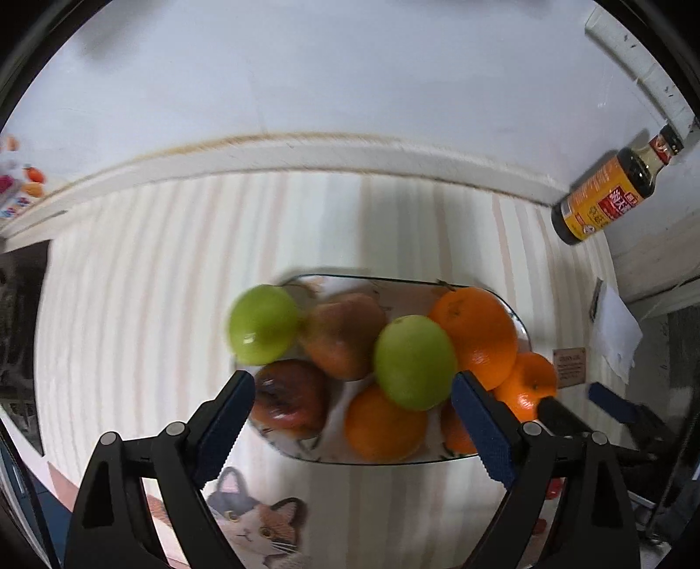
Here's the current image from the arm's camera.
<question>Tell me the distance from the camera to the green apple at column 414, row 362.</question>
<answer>about 5.8 inches</answer>
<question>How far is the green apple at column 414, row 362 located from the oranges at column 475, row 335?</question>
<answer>about 2.2 inches</answer>
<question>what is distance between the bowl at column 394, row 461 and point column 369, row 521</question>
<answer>about 3.9 inches</answer>
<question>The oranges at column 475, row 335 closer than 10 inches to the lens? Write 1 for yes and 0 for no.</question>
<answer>1</answer>
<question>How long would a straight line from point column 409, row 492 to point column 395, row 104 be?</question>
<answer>about 14.7 inches</answer>
